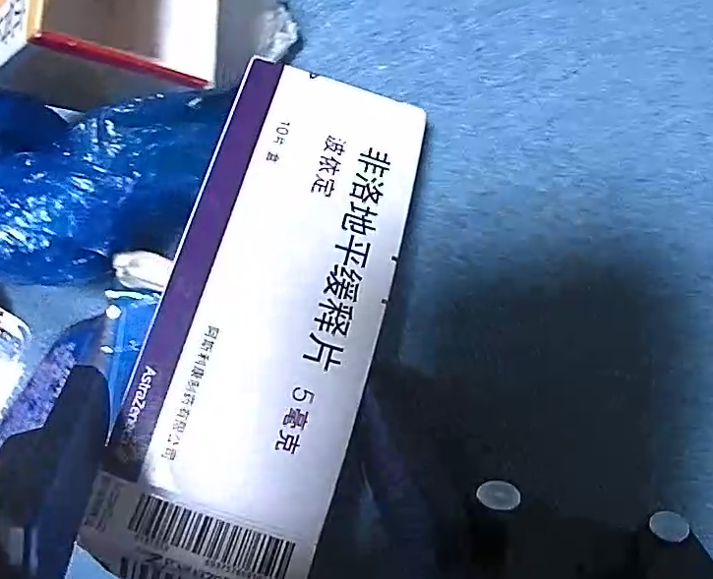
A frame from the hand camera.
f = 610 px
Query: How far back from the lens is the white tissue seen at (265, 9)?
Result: 16.8 centimetres.
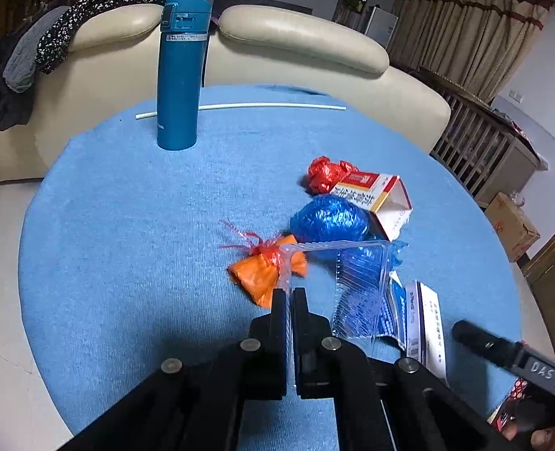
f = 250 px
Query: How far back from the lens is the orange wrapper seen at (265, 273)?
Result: 20.3 centimetres.
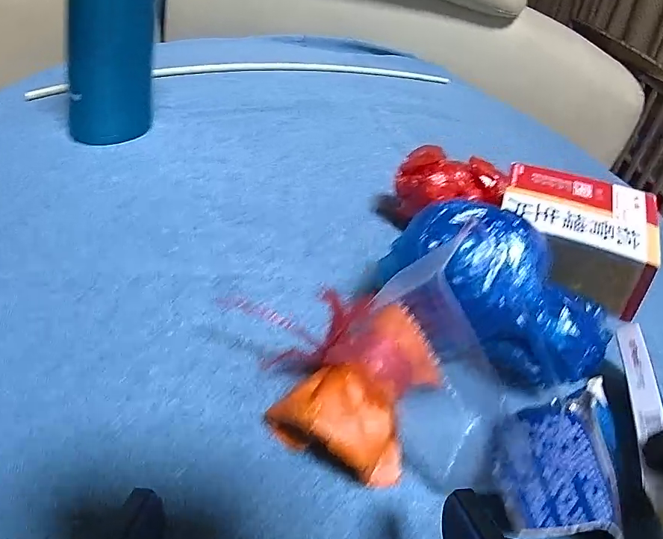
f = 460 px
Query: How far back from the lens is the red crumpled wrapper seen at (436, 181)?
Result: 25.0 centimetres.
